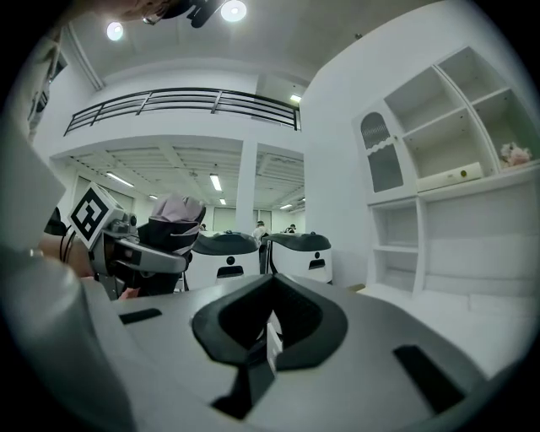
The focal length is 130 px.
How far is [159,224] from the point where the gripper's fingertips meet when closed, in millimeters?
164

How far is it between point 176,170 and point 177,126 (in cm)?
155.2

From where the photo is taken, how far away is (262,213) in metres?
4.96

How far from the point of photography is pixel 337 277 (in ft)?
3.61

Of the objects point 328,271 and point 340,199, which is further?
point 340,199

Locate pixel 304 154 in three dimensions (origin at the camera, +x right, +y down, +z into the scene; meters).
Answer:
(0.485, -0.910, 1.849)

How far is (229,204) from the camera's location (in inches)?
184.74

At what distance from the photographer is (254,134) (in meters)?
1.61

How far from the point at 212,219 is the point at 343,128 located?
4.61 m

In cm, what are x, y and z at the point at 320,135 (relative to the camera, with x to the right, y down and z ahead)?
(61.2, -101.1, 144.8)

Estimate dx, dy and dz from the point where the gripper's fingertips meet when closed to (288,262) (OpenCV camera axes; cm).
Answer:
(12.6, 31.4, 80.0)

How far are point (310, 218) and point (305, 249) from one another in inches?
30.87

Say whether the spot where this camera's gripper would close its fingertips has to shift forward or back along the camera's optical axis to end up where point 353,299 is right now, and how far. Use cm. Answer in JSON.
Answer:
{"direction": "back", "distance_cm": 4.5}

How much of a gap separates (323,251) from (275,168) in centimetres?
223.8

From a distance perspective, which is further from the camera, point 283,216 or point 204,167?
point 283,216

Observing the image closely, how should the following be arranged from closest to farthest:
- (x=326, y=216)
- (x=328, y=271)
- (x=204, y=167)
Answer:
(x=328, y=271)
(x=326, y=216)
(x=204, y=167)

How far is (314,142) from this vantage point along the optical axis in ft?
5.20

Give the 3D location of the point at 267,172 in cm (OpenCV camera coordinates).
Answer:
(-13.7, -96.2, 291.7)

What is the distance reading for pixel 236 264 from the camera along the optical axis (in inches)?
28.99

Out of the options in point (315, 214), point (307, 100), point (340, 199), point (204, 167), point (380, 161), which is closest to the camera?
point (380, 161)

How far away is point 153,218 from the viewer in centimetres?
14.7

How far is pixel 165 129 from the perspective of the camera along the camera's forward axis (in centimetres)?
122.7

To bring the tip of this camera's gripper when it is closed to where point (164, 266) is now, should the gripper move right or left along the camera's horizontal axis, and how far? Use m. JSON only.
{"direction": "left", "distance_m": 0.137}

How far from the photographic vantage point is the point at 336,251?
1.16 metres

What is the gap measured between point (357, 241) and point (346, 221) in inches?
8.26

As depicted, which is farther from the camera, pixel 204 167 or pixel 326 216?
pixel 204 167

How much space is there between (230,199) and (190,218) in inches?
190.08
